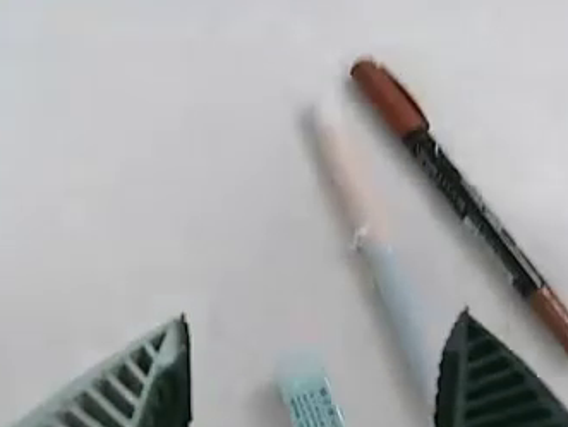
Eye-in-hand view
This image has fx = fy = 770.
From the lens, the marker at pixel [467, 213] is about 31.5 cm away.
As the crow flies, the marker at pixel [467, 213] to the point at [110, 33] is 19.3 cm.
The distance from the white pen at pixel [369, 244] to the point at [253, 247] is 4.7 cm.
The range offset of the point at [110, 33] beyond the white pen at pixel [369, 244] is 6.6 cm.
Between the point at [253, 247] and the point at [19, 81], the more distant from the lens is the point at [19, 81].
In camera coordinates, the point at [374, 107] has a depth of 33.8 cm.
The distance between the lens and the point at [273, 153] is 33.8 cm.
